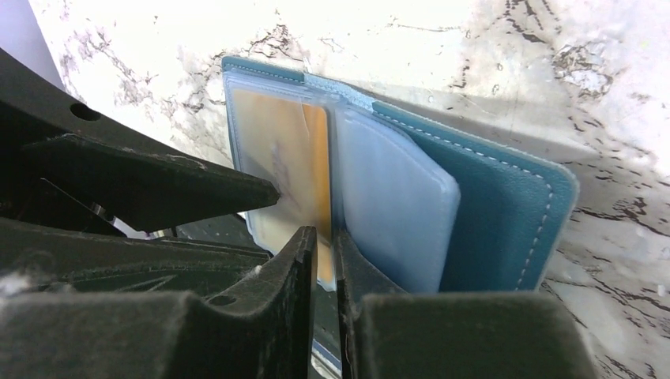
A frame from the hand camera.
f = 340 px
The card holder at (520, 189) sits 8.5 centimeters from the gripper's fingertips.
